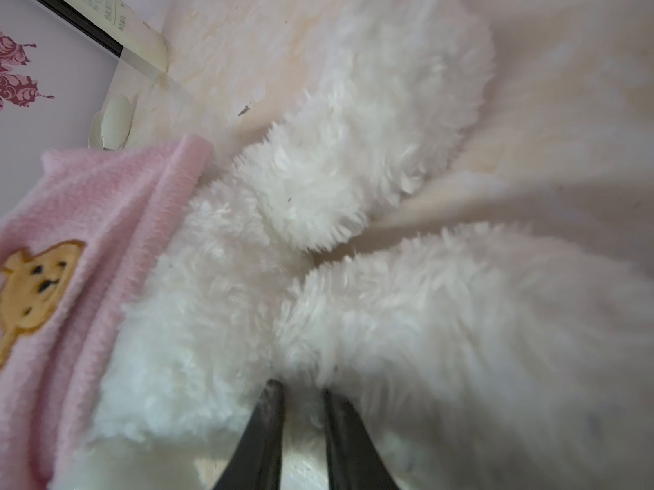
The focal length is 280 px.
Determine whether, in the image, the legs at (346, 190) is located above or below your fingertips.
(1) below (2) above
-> 2
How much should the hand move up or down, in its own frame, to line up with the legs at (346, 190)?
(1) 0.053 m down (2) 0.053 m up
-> 2
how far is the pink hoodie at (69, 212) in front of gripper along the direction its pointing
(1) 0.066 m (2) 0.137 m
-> 1
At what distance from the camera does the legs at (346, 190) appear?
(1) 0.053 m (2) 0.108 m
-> 2
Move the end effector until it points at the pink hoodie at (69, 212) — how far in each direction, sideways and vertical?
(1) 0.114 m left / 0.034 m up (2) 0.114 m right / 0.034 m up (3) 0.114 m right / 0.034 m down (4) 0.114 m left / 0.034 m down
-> 1
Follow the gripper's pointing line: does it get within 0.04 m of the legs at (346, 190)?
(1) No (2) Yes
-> 1
